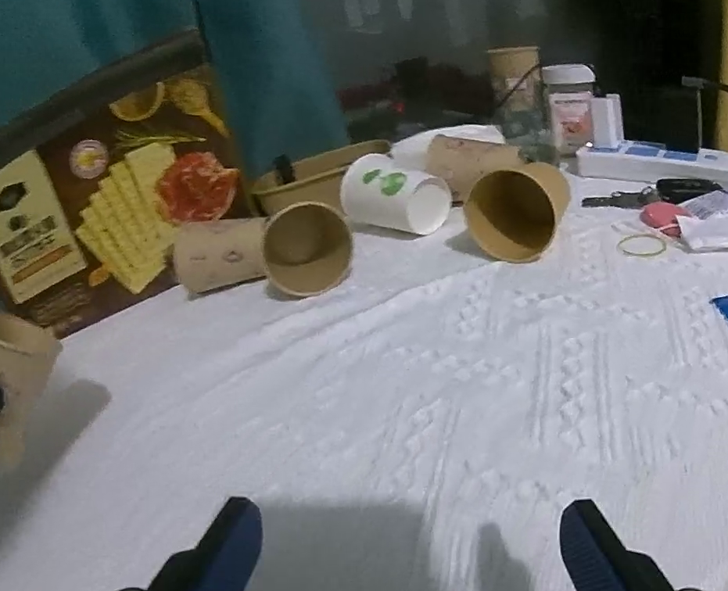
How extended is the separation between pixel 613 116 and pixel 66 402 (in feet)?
1.97

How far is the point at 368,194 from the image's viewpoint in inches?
16.75

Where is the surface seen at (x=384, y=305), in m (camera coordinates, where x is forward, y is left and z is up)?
(0.332, -0.014, -0.007)

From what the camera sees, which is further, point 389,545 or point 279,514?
point 279,514

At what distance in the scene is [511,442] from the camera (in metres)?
0.20

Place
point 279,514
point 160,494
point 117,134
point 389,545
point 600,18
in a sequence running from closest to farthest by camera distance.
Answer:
point 389,545
point 279,514
point 160,494
point 117,134
point 600,18

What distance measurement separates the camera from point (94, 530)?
0.22m

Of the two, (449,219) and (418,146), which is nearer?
(449,219)

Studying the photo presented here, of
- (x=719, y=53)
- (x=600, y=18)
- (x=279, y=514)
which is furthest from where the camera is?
(x=600, y=18)

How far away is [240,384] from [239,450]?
2.51 inches

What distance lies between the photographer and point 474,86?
1.05 meters

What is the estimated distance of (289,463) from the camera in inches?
8.93

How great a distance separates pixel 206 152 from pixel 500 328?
1.149 ft

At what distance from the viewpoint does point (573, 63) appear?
1.03m

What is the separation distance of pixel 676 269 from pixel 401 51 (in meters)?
0.92

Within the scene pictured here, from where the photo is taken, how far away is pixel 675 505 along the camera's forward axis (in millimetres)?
143

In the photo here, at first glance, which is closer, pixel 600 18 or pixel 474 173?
pixel 474 173

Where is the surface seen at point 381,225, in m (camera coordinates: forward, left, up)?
(0.439, -0.016, 0.065)

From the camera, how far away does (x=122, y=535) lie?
21.0 centimetres

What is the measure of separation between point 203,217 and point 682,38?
973mm

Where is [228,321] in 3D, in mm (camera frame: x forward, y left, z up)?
(388, 112, -19)

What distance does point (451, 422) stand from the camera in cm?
22.2

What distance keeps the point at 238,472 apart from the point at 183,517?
0.04 m
